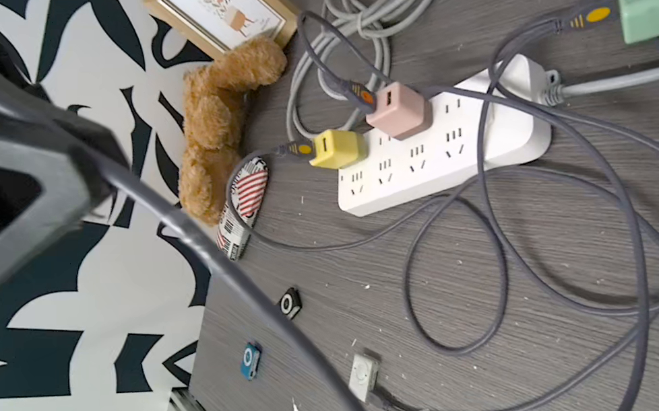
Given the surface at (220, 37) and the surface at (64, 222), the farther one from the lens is the surface at (220, 37).
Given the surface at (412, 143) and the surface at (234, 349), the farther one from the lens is the surface at (234, 349).
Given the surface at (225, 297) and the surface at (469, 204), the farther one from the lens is the surface at (225, 297).
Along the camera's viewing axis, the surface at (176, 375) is 83.9 cm out.
